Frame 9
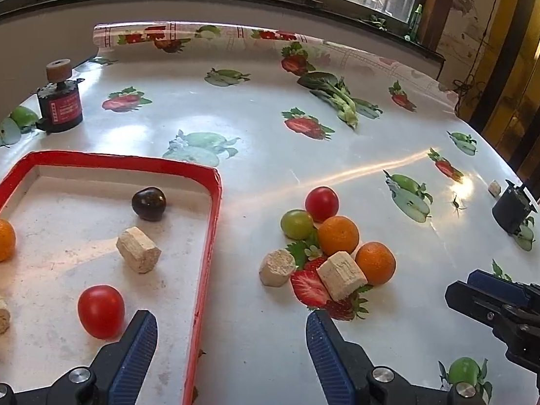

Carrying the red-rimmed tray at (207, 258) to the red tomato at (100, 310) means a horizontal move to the left in the frame.
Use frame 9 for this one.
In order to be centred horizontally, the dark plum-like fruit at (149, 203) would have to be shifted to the right.
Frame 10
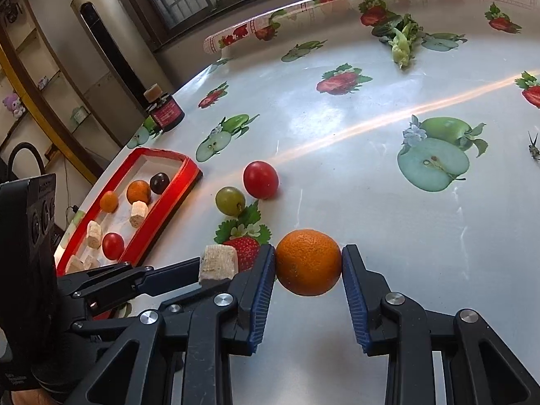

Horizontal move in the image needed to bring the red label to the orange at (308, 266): right.
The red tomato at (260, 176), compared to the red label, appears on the right side in the image.
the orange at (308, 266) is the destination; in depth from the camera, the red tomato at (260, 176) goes closer
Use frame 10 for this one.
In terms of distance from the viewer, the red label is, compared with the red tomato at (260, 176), farther.
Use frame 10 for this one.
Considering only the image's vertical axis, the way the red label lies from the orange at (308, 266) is up.
